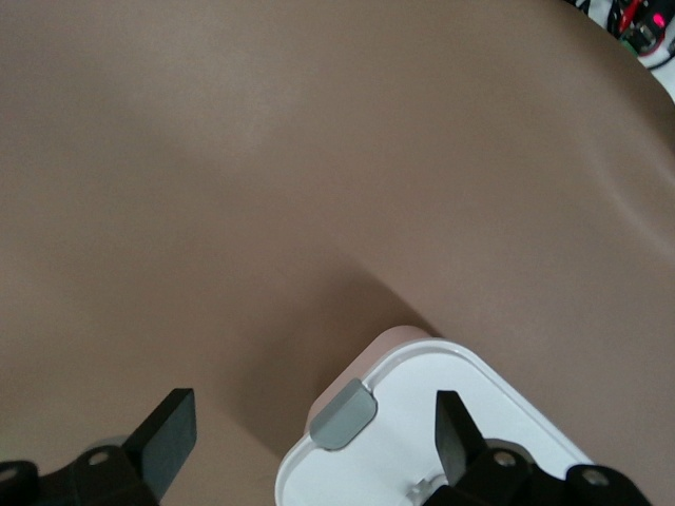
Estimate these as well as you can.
Input: What's farther from the viewpoint: the spot at pixel (46, 366) or the box at (464, 385)?
Output: It would be the spot at pixel (46, 366).
Input: Need depth of the spot at pixel (343, 342) from the camera.
Output: Its depth is about 50.7 centimeters.
Input: What's the depth of the spot at pixel (590, 81) in this frame?
Output: 47.9 centimeters.
Input: What's the distance between the spot at pixel (46, 366) and the box at (464, 385)?
Output: Around 49.1 centimeters.
Input: From where this photo was taken, how far away is the spot at pixel (443, 121)?
Output: Its depth is about 47.8 centimeters.
Input: Distance of the spot at pixel (512, 227) from the lens?
Output: 49.7 centimeters.
Input: What distance is there between the spot at pixel (172, 66) and the spot at pixel (512, 227)?
Output: It comes to 44.0 centimeters.
Input: Say the depth of the spot at pixel (172, 66).
Output: 46.0 centimeters from the camera.
